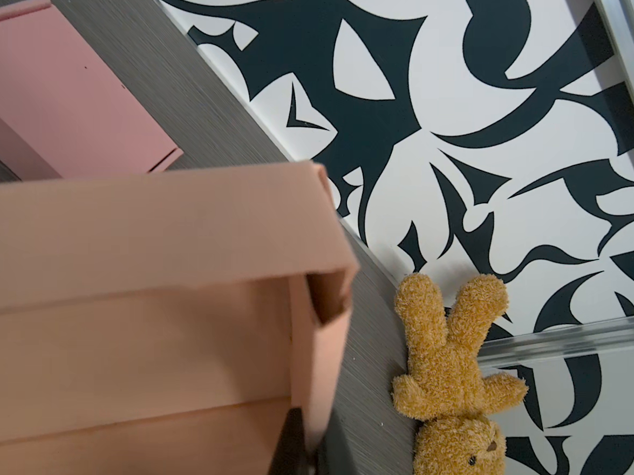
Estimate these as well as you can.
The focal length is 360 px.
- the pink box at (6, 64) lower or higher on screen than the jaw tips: Higher.
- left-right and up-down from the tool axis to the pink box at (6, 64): Left: 219 mm; up: 62 mm.
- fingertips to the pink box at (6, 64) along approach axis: 223 mm.
